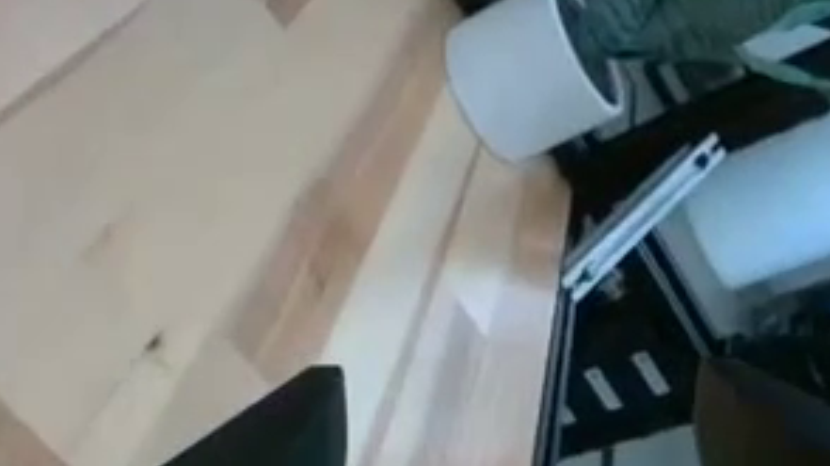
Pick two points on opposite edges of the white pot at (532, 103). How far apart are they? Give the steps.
Real size ≈ 9.1 cm
Edge pixels: (495, 5), (565, 140)
Size in pixels = √((565 − 495)² + (140 − 5)²) = 152 px
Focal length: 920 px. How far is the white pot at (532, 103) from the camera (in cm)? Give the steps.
Distance from the camera = focal length × real size / size in pixels = 920 × 9.1 / 152 = 55.1 cm
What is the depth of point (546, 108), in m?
0.539
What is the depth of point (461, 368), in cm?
43.2
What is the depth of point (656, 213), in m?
0.628
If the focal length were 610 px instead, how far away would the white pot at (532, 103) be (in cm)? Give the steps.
Distance from the camera = focal length × real size / size in pixels = 610 × 9.1 / 152 = 36.5 cm
